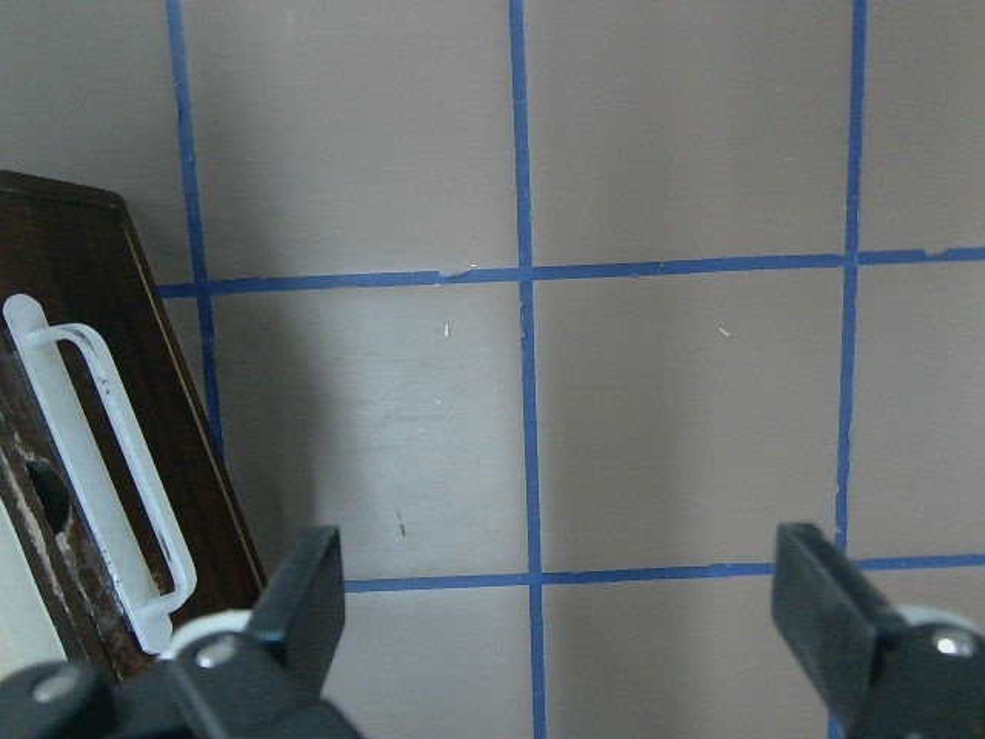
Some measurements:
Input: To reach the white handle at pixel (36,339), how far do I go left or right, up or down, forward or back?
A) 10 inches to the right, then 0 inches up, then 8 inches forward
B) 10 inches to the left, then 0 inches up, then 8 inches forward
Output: B
